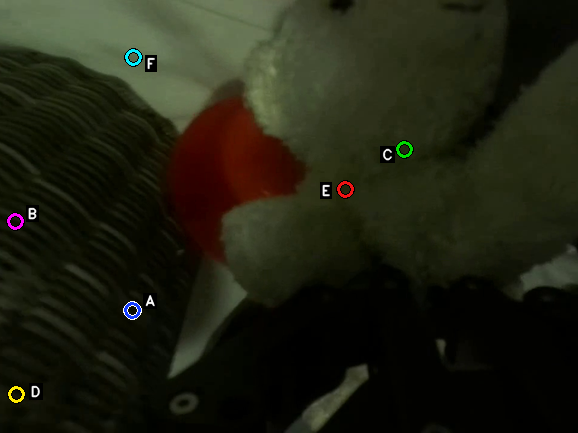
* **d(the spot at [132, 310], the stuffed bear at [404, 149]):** 133 millimeters
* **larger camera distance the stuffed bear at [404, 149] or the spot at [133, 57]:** the spot at [133, 57]
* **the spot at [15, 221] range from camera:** 161 millimeters
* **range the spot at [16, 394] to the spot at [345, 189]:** 115 millimeters
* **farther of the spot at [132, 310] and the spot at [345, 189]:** the spot at [132, 310]
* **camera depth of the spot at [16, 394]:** 137 millimeters
